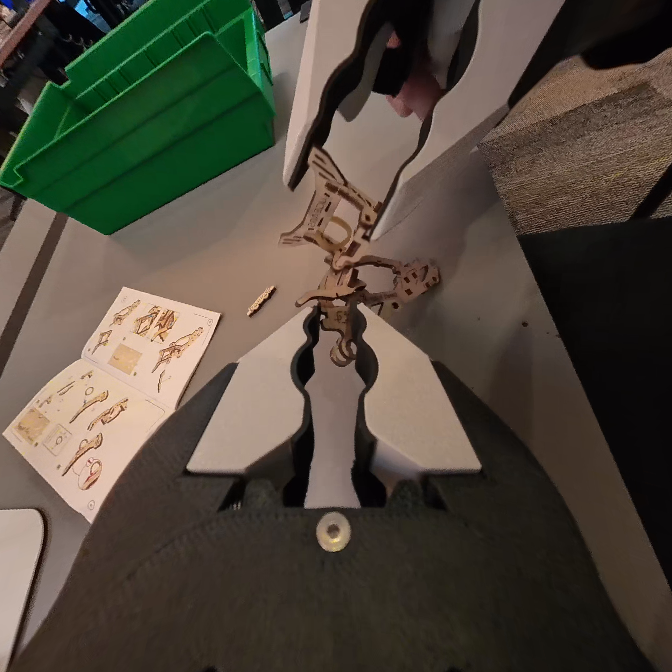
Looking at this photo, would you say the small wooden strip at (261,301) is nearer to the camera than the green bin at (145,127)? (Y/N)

Y

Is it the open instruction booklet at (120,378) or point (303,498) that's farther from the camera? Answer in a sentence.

Between point (303,498) and the open instruction booklet at (120,378), the one that lies farther from the camera is the open instruction booklet at (120,378).

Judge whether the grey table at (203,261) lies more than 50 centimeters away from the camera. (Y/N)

N

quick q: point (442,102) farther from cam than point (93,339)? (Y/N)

N

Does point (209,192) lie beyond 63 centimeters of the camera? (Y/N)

N

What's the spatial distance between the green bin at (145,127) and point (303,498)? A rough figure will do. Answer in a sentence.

Point (303,498) lies at a distance from the green bin at (145,127) of about 36 centimeters.

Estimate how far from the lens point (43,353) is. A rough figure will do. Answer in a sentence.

Point (43,353) lies at roughly 33 centimeters from the camera.

